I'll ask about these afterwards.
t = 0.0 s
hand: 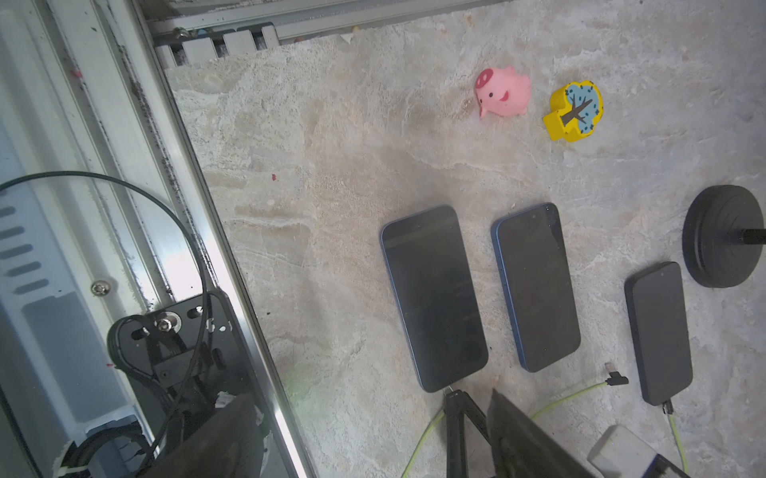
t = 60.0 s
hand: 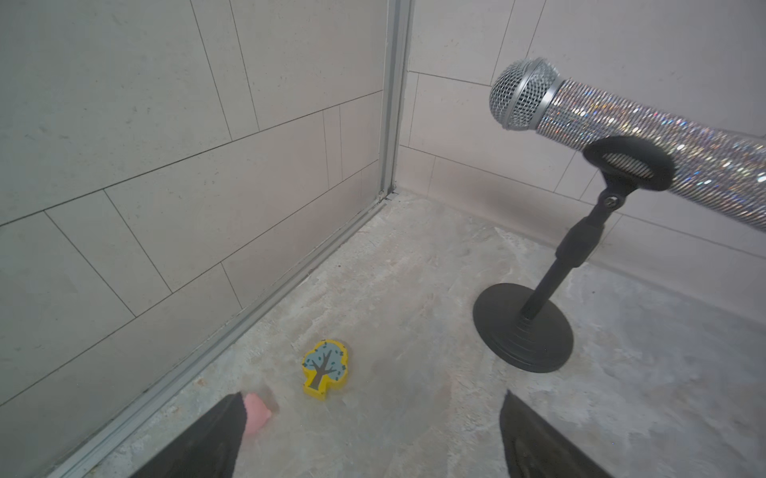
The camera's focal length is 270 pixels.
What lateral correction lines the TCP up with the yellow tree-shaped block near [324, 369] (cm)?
Left by 4.9 centimeters.

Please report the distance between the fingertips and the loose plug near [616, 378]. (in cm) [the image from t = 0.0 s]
31.7 centimeters.

